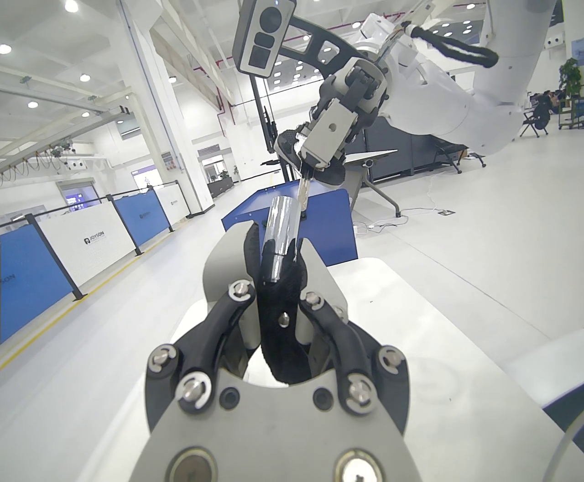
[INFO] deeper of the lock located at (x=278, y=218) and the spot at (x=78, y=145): spot at (x=78, y=145)
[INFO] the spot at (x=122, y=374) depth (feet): 4.3
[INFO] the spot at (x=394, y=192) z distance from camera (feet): 11.1
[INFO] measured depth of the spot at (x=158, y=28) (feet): 14.6
